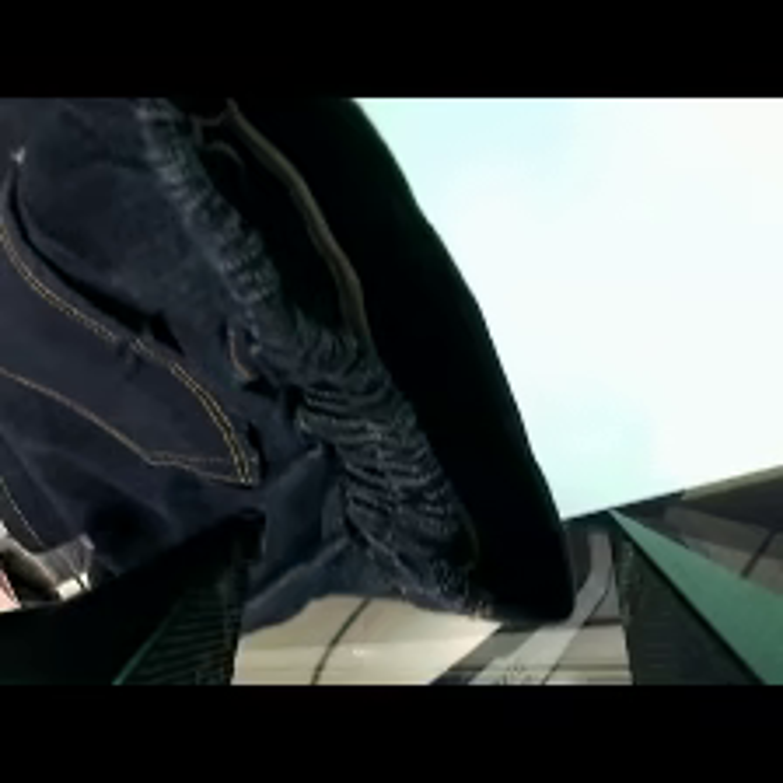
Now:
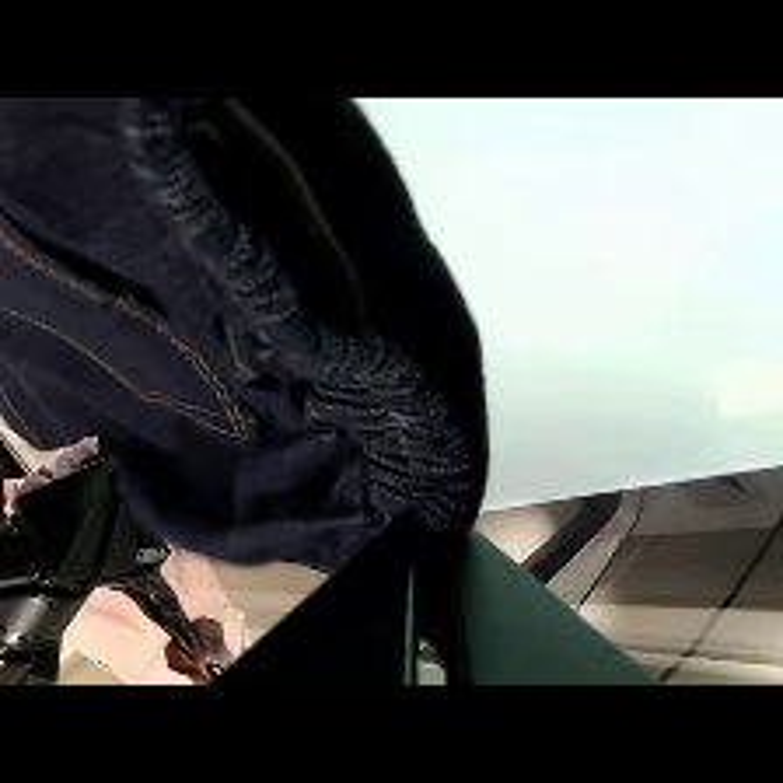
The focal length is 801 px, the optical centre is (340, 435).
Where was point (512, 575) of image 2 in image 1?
on the gripper
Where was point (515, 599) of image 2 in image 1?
on the gripper
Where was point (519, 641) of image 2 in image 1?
on the gripper
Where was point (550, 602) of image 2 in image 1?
on the gripper
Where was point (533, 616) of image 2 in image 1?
on the gripper
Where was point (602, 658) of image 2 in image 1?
on the gripper
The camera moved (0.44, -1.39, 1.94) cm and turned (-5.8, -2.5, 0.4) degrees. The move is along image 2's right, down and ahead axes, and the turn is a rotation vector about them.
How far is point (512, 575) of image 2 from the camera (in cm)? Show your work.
In image 1: it moves with the camera, so can't triangulate
Estimated depth ≈ 12.9 cm
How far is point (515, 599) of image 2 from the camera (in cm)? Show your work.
In image 1: it moves with the camera, so can't triangulate
Estimated depth ≈ 12.2 cm
